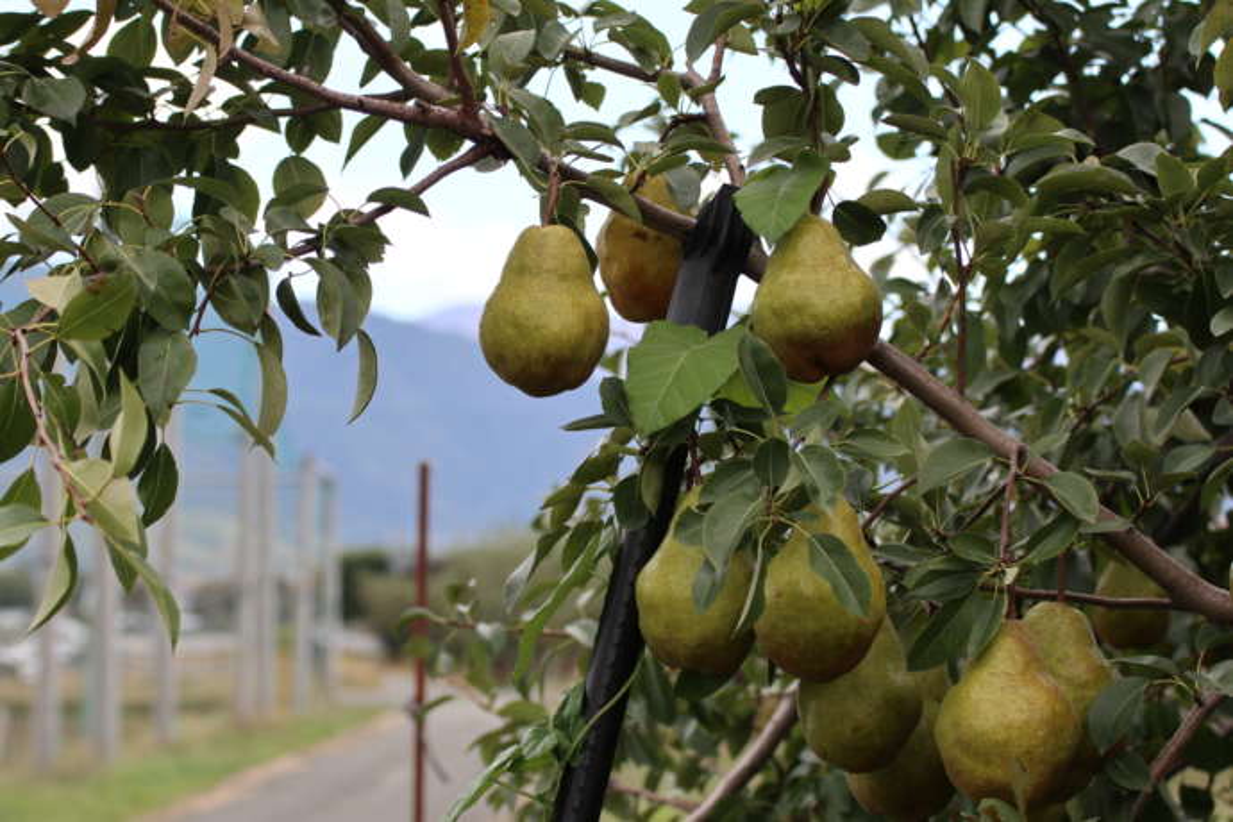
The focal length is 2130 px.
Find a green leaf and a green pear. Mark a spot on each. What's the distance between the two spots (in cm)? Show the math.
Green leaf: at (676, 372), depth ≈ 107.2 cm
Green pear: at (1071, 676), depth ≈ 117.9 cm
Gap in the image plane ≈ 27.7 cm
Depth gap = 117.9 - 107.2 = 10.7 cm
Total distance = sqrt(gap in the image plane^2 + depth gap^2) = sqrt(27.7^2 + 10.7^2) = 29.7 cm
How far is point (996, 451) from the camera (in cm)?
118.4
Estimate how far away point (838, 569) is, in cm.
106.2
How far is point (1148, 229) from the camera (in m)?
1.303
